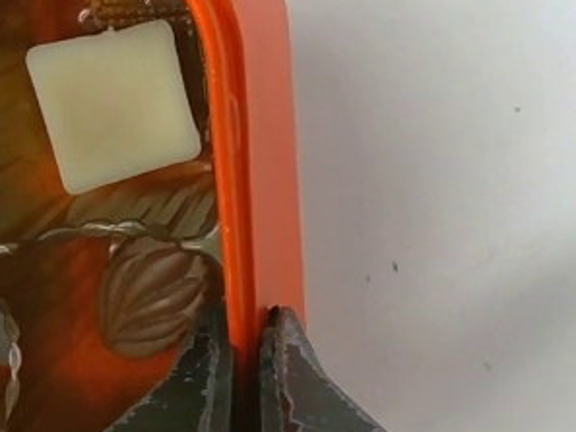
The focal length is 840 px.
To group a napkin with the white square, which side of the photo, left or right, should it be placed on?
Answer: Left
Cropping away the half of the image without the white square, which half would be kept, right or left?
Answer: Left
